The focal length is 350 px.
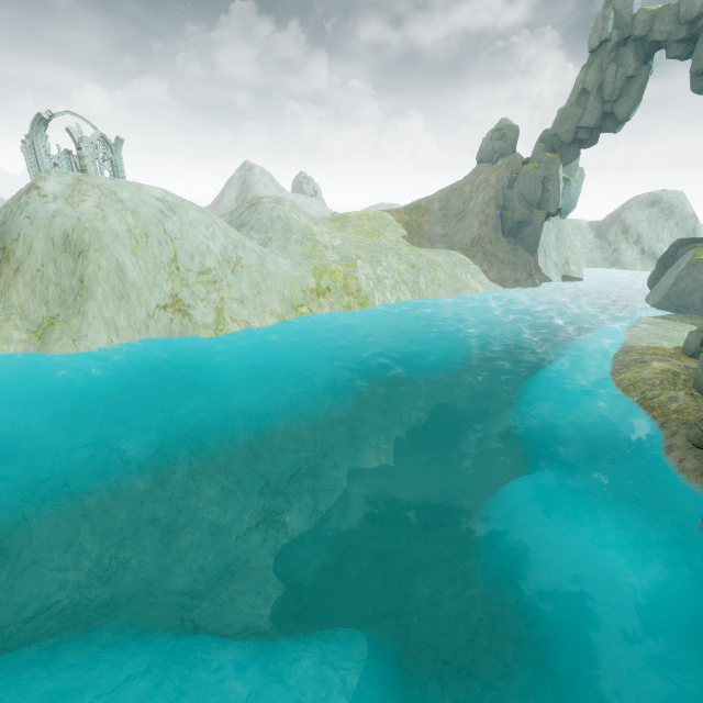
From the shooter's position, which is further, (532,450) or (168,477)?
(532,450)

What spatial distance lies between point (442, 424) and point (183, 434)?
1853cm

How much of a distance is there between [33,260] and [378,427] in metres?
21.5

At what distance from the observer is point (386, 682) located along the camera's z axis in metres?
9.38

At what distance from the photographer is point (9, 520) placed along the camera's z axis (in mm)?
13789

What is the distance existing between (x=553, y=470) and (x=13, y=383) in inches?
1021

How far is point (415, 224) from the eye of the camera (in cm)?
4791

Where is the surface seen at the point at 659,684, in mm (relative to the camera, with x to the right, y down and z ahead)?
(7163, 7751, 8172)

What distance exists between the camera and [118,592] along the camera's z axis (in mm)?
13625

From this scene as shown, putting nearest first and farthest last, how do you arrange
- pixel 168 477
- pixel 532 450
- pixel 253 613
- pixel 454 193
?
pixel 253 613
pixel 168 477
pixel 532 450
pixel 454 193

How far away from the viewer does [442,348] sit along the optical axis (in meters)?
29.1

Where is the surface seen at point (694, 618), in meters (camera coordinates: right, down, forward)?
(8.60, 6.70, 8.80)

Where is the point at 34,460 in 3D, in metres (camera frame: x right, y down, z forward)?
(-13.47, 4.65, 14.95)

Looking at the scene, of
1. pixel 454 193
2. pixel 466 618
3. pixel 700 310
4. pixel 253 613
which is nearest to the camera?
pixel 466 618

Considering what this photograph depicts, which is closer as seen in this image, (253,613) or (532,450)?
(253,613)

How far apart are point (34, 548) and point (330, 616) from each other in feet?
39.1

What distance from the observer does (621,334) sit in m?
26.5

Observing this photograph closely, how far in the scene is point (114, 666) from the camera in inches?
340

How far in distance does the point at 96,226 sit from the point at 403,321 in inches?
888

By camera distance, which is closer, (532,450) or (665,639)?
(665,639)

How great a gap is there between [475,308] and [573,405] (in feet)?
57.4

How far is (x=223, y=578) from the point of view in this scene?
1523 centimetres

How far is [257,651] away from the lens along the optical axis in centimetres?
938
